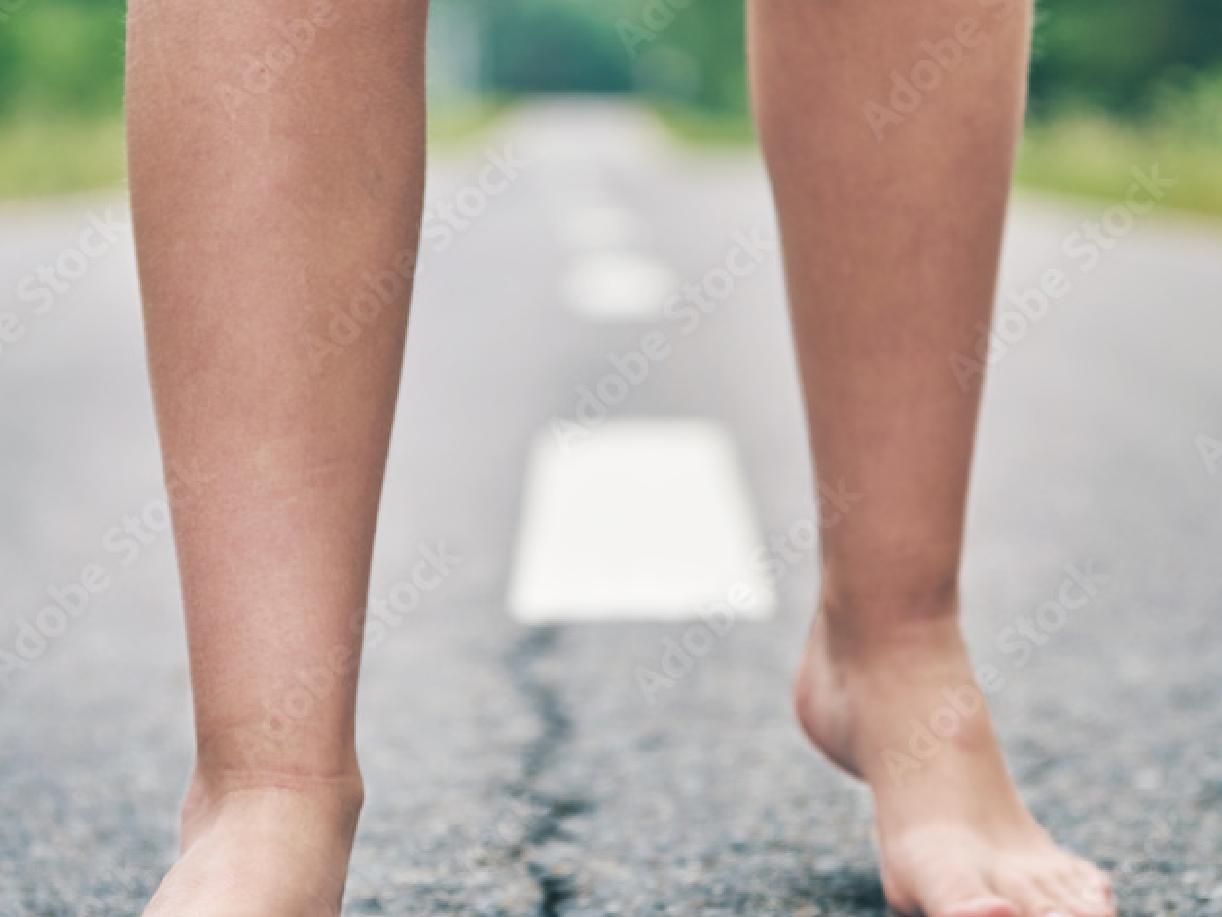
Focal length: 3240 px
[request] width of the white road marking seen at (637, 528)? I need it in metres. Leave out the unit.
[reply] 0.15
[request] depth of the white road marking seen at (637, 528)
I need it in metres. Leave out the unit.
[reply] 2.06
